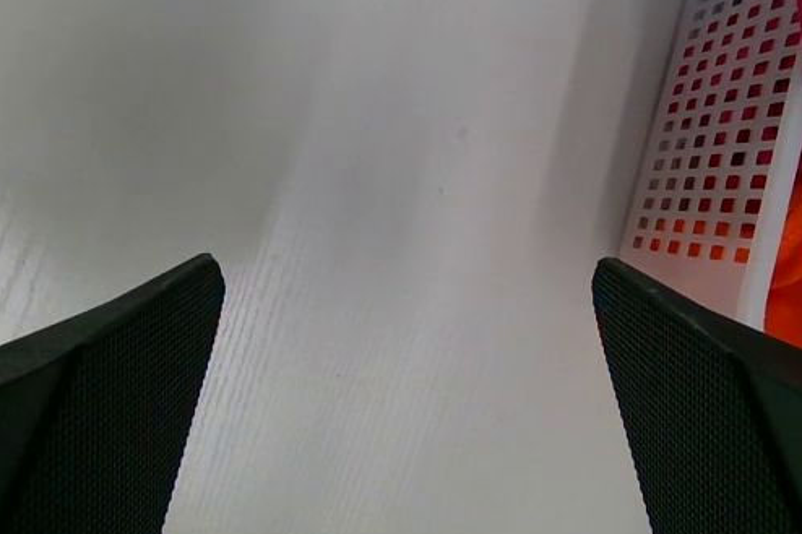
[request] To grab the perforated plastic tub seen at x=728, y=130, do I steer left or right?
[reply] Right.
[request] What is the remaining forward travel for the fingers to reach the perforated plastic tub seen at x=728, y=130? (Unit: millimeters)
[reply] 121 millimeters.
